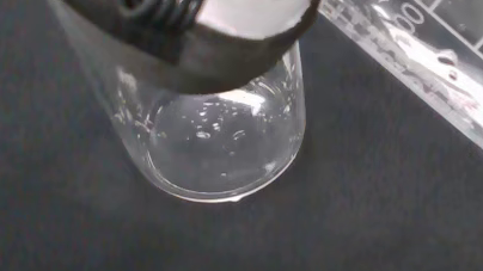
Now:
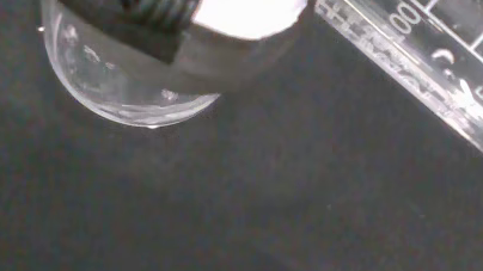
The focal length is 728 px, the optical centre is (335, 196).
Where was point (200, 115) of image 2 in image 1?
[280, 178]
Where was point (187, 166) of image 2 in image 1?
[274, 229]
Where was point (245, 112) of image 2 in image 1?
[326, 167]
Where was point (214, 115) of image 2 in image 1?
[294, 175]
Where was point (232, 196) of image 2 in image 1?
[324, 250]
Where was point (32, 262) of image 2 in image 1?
out of view
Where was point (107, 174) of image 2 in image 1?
[197, 253]
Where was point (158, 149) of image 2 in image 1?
[244, 219]
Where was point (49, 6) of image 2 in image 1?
[125, 111]
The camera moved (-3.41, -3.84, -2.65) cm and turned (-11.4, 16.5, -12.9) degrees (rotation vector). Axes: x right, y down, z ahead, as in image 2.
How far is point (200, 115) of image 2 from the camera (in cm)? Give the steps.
Match in image 1: (280, 178)
Lens distortion: small
With the camera's turn undone = (280, 178) rotated by (11.4, -16.5, 12.9) degrees = (78, -14)
Disparity in y = -14 - 115 = -129 px
Pixels from centre = -14 - 196 = -210 px
Depth = (focal length * move down - pixels from centre * move ahead) / disparity = (728 * (-3.84) - (-210) * (-2.65)) / (-129) = (-2795.52 - 556.5) / (-129) = -3352.02 / (-129) = 26.0 cm
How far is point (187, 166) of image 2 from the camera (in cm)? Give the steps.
Match in image 1: (274, 229)
Lens distortion: small
With the camera's turn undone = (274, 229) rotated by (11.4, -16.5, 12.9) degrees = (61, 40)
Disparity in x = 61 - 187 = -126 px
Pixels from centre = 61 - 335 = -274 px
Depth = (focal length * move right - pixels from centre * move ahead) / disparity = (728 * (-3.41) - (-274) * (-2.65)) / (-126) = (-2482.48 - 726.1) / (-126) = -3208.58 / (-126) = 25.5 cm
